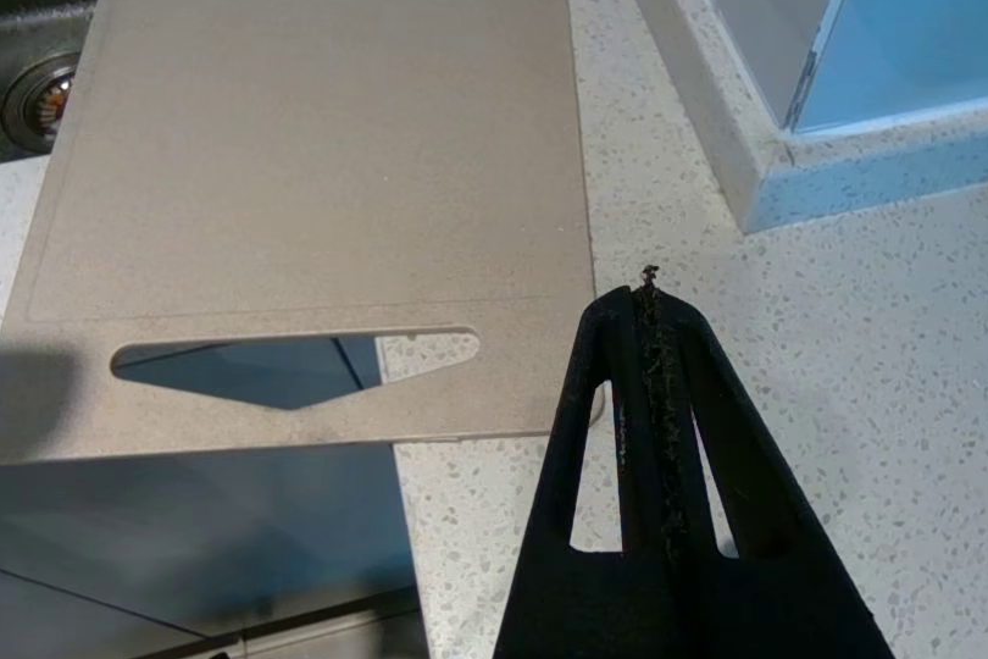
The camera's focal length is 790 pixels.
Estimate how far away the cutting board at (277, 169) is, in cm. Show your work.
Actual size ≈ 24.9 cm
Opposite edges: (44, 183), (579, 153)
Size in pixels = √((579 − 44)² + (183 − 153)²) = 536 px
Distance = focal length × actual size / size in pixels = 790 × 24.9 / 536 = 36.7 cm
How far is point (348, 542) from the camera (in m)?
0.754
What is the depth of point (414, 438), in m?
0.310
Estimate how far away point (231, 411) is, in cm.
31.3
